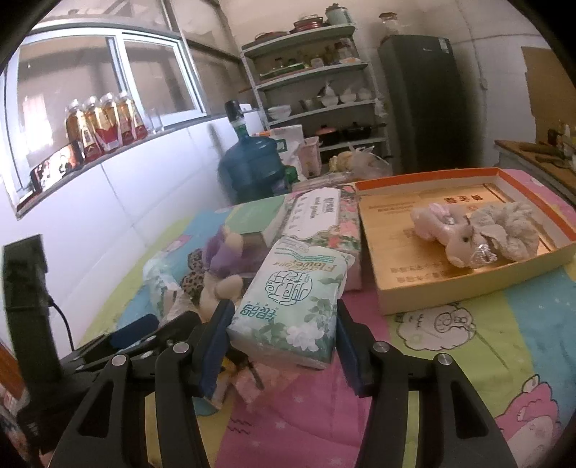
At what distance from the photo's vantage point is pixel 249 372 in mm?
151

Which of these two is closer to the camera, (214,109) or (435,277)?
(435,277)

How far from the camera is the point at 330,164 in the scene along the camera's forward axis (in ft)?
4.692

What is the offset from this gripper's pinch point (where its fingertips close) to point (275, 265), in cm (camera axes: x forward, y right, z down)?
(0.0, -0.5, -2.5)

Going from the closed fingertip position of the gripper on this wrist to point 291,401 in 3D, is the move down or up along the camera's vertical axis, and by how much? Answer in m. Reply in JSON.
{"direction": "down", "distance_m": 0.079}

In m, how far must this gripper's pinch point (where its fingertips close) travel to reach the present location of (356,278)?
0.089

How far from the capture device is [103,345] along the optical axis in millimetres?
129

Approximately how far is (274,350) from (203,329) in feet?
0.108

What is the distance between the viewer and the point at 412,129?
4.439ft

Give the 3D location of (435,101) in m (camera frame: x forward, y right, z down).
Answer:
(1.139, 1.179, -1.124)

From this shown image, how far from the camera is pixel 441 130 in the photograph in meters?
1.263

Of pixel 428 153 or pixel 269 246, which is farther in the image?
pixel 428 153

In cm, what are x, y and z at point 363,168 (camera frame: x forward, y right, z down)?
(93.3, 37.0, -36.1)

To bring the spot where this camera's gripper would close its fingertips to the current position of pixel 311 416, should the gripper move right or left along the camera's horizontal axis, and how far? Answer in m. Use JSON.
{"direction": "right", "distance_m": 0.019}

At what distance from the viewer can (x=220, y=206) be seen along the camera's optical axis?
922 mm

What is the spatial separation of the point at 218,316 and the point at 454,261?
20.0 cm

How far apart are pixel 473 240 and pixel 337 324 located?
166 millimetres

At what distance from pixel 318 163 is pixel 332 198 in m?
1.242

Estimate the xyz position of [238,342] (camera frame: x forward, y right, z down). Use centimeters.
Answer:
(10.1, -2.2, 4.7)

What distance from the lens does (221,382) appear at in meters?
0.151

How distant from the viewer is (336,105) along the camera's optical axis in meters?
1.523

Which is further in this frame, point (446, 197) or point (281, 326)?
point (446, 197)

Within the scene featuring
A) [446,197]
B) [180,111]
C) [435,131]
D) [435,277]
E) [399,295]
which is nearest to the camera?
[399,295]

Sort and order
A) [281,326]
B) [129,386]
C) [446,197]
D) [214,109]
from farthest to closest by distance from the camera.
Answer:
[214,109] → [446,197] → [281,326] → [129,386]

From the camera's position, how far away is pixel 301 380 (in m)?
0.149

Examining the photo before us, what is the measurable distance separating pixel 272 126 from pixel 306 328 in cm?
196.7

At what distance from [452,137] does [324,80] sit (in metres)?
1.240
